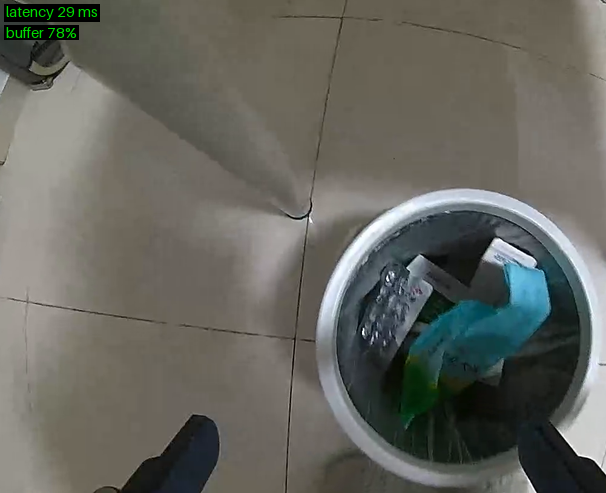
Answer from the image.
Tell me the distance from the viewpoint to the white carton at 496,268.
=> 29.0 cm
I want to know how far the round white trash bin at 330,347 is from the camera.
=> 27.5 cm
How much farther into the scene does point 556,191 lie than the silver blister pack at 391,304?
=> 11.7 cm
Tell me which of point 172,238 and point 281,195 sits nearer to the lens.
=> Point 281,195
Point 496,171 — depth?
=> 52.3 cm
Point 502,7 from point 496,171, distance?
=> 39.7 cm
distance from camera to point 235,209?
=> 55.9 cm
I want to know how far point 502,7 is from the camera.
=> 57.0 cm
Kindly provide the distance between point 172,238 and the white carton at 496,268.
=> 46.4 cm
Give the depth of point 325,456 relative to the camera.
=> 49.1 cm
